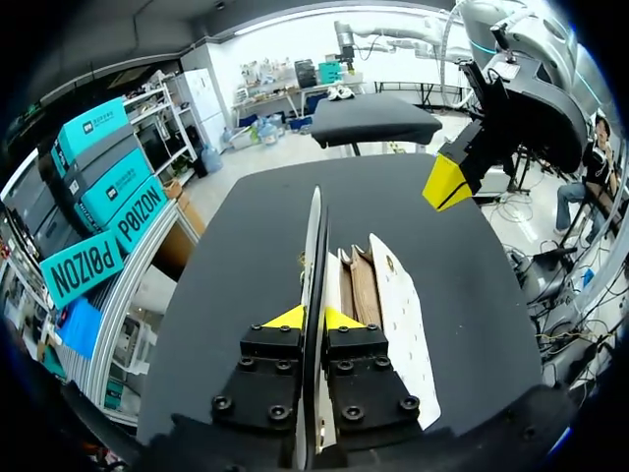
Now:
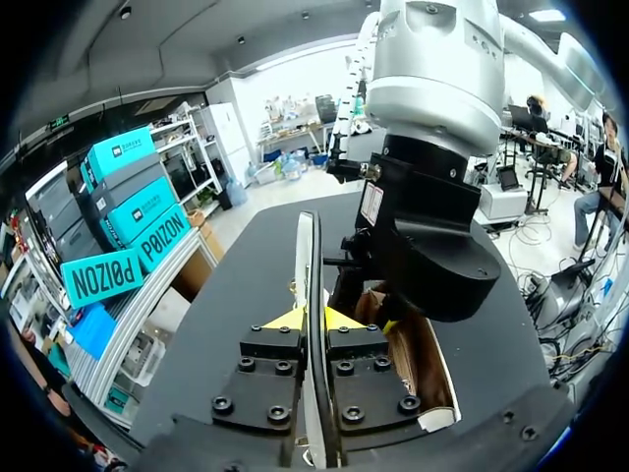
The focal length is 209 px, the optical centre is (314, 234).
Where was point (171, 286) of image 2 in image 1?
[151, 264]
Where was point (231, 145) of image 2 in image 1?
[206, 111]
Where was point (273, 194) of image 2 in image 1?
[249, 159]
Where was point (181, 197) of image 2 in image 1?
[155, 168]
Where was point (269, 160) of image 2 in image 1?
[245, 125]
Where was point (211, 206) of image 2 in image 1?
[187, 174]
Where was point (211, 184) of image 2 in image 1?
[186, 152]
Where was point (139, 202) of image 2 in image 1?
[112, 178]
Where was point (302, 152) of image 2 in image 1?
[279, 117]
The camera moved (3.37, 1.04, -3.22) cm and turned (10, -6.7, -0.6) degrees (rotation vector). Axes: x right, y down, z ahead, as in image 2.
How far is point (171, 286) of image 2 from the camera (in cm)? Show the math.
Same point in image 1: (151, 264)
Lens distortion: too large to triangulate
Estimated depth ≈ 99.2 cm
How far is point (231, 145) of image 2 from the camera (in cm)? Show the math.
Same point in image 1: (206, 111)
Lens distortion: too large to triangulate
Estimated depth ≈ 389.0 cm
